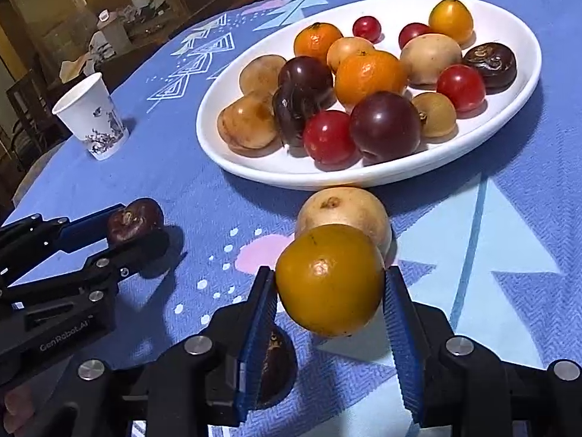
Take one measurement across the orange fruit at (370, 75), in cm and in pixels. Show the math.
True size ≈ 4.5 cm
Edge pixels: (335, 86), (403, 66)
Size in the image = √((403 − 335)² + (86 − 66)²) = 71 px
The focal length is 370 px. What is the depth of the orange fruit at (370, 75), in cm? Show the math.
Distance from the camera = focal length × true size ÷ size in the image = 370 × 4.5 ÷ 71 = 23.5 cm
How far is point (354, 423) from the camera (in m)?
0.123
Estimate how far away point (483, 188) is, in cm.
18.4
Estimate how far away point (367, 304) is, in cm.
11.4
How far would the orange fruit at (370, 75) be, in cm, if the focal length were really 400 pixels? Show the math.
Distance from the camera = focal length × true size ÷ size in the image = 400 × 4.5 ÷ 71 = 25.4 cm
